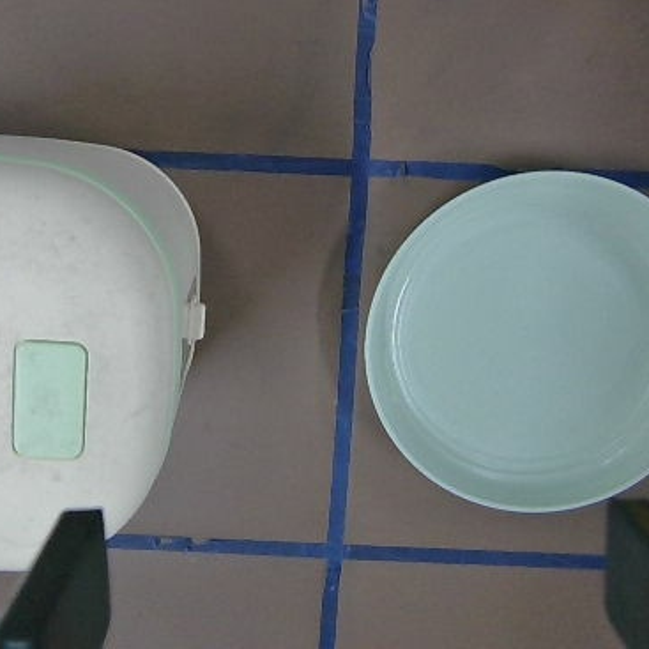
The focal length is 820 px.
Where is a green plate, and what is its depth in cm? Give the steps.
Pixel: (543, 335)
Edge pixels: (543, 172), (543, 510)
Size in pixels = 510 - 172 = 338 px
True size: about 20.1 cm
Depth = focal length * true size / size in pixels = 820 * 20.1 / 338 = 48.8 cm
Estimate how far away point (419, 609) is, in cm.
51.8
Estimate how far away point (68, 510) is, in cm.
31.0
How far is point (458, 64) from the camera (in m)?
0.464
